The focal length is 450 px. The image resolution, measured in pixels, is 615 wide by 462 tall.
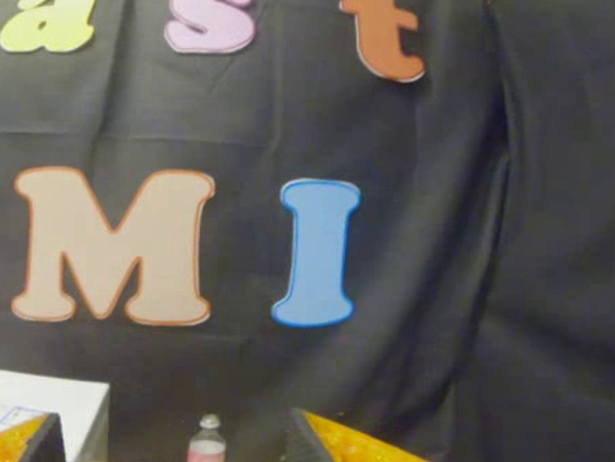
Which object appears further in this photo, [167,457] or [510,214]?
[510,214]

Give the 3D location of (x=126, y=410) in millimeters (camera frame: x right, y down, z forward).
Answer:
(-315, 385, 700)

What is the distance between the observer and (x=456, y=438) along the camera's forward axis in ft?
2.835

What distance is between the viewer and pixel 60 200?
27.37 inches

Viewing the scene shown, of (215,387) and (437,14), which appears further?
(437,14)

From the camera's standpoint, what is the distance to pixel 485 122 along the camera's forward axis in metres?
0.910

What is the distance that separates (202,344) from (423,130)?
0.665 m

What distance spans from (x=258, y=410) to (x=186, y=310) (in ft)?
0.880

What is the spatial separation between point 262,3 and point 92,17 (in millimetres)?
377

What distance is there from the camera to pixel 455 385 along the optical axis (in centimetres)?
90.2

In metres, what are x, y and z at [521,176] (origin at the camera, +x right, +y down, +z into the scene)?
(0.476, -0.129, 0.866)

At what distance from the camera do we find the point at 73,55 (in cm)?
73.7

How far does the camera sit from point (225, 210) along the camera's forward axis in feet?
2.558

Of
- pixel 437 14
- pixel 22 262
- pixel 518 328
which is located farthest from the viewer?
pixel 437 14

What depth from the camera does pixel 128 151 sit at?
741 millimetres

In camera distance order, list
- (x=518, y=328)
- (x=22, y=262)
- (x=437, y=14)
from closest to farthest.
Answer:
(x=22, y=262) < (x=518, y=328) < (x=437, y=14)

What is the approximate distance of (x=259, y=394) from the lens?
0.782 metres

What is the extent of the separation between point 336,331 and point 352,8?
79.3cm

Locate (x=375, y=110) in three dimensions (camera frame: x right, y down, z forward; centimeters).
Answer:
(15.5, -27.9, 88.1)

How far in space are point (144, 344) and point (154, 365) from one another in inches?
1.88

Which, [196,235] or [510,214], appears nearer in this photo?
[196,235]

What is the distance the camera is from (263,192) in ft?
2.631

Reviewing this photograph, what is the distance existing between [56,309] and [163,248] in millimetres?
235
